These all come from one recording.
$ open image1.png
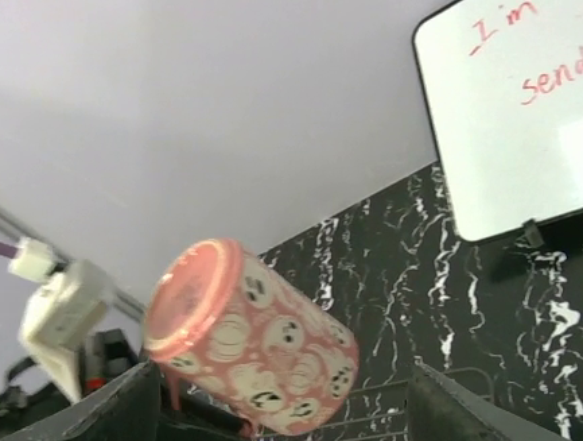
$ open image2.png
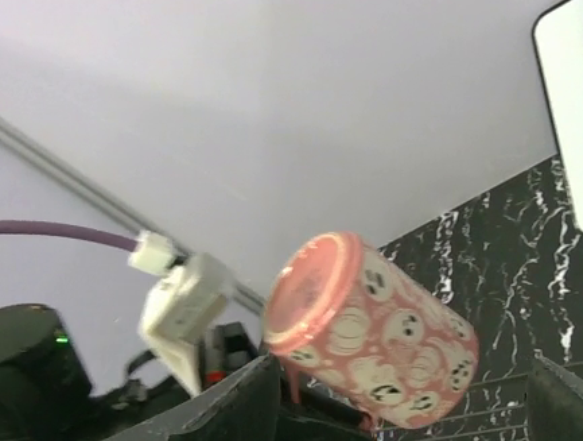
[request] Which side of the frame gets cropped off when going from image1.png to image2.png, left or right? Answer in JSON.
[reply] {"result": "right"}
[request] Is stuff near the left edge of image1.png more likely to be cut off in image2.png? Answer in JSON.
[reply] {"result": "no"}
